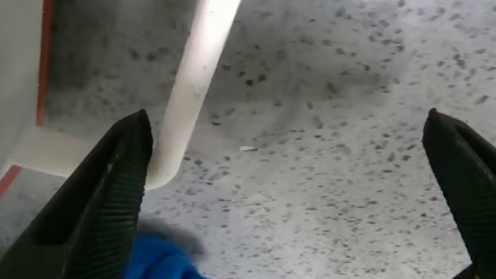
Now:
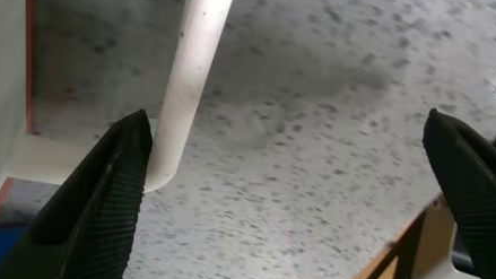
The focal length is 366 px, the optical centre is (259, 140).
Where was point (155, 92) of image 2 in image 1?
[289, 121]
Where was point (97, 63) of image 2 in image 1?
[246, 95]
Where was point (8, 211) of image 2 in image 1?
hidden
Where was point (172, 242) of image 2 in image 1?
[267, 256]
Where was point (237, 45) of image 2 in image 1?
[371, 84]
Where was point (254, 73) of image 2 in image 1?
[380, 109]
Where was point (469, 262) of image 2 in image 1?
out of view
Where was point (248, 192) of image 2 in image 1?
[348, 213]
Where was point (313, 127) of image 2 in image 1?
[421, 157]
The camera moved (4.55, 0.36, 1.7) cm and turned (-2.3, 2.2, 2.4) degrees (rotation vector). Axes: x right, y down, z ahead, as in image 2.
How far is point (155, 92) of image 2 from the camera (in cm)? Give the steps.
In image 1: (289, 121)
Lens distortion: small
Without the rotation = (289, 121) rotated by (2.3, -2.2, -2.4) degrees = (274, 105)
Disparity in x = 274 − 155 = 119 px
Pixels from centre = 274 − 259 = 15 px
Depth = (focal length × move right − pixels from centre × move ahead) ÷ disparity = (366 × 4.55 − 15 × 1.7) ÷ 119 = (1665.3 − 25.5) ÷ 119 = 1639.8 ÷ 119 = 13.8 cm
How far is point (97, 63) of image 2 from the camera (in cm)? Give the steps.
In image 1: (246, 95)
Lens distortion: small
Without the rotation = (246, 95) rotated by (2.3, -2.2, -2.4) degrees = (230, 81)
Disparity in x = 230 − 97 = 133 px
Pixels from centre = 230 − 259 = -29 px
Depth = (focal length × move right − pixels from centre × move ahead) ÷ disparity = (366 × 4.55 − (-29) × 1.7) ÷ 133 = (1665.3 − (-49.3)) ÷ 133 = 1714.6 ÷ 133 = 12.9 cm
